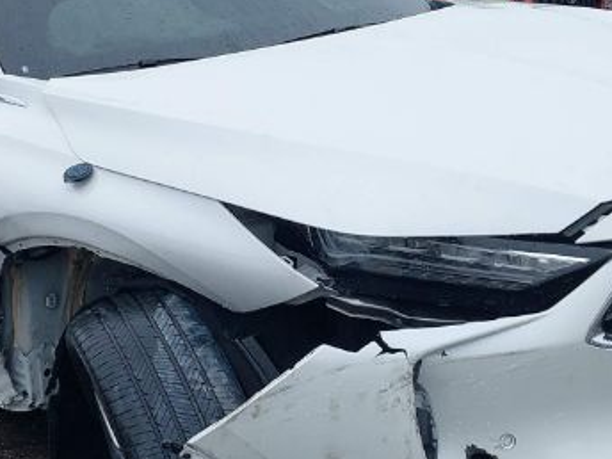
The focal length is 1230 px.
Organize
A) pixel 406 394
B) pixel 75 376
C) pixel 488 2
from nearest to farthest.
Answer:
pixel 406 394 < pixel 75 376 < pixel 488 2

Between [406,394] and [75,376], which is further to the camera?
[75,376]

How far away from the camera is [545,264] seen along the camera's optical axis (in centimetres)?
228

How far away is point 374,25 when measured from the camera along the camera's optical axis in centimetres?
355

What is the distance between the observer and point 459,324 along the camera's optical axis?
2.23 metres

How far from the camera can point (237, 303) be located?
244cm

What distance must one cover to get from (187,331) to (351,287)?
407 mm

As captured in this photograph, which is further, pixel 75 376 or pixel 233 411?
pixel 75 376

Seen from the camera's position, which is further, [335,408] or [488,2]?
[488,2]

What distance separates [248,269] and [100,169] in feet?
1.58

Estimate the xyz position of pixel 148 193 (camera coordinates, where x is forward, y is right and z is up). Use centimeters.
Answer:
(256, -33, 8)

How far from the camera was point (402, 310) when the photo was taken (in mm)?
2317

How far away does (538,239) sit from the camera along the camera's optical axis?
7.54 feet

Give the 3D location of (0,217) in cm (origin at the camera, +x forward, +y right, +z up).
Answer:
(283, -71, 3)

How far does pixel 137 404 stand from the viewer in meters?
2.51

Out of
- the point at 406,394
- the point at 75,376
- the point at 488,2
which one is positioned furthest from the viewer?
the point at 488,2

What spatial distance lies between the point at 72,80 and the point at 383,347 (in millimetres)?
1157

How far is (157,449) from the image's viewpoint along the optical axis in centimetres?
248

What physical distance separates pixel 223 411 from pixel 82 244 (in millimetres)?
496

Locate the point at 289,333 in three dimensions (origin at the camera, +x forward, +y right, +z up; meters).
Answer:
(2.51, -0.04, -0.21)

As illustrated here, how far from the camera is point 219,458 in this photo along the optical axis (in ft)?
7.50

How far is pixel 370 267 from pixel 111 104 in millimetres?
798

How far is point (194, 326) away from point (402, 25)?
52.7 inches
